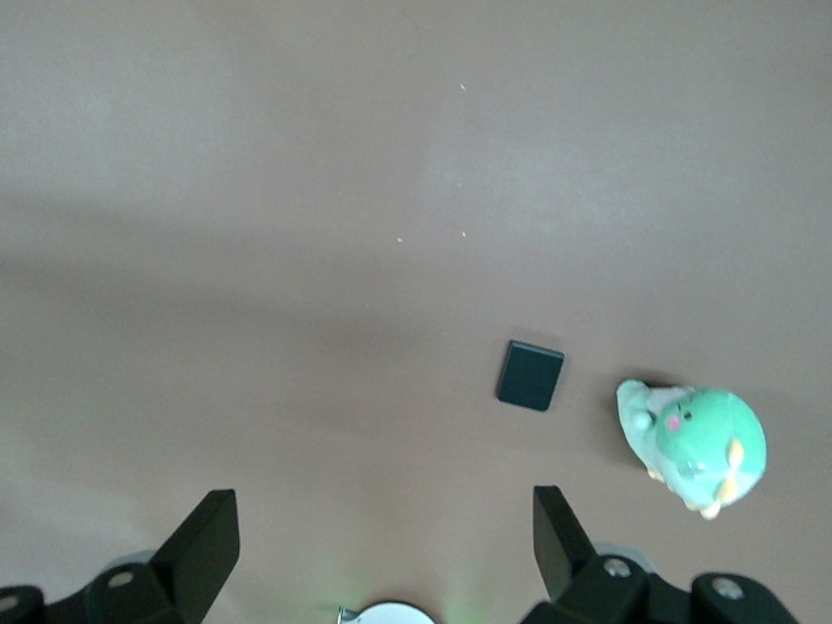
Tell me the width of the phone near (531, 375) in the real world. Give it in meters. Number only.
0.07

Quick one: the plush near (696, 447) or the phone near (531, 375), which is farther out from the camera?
phone

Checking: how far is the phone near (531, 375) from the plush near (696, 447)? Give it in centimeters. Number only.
22

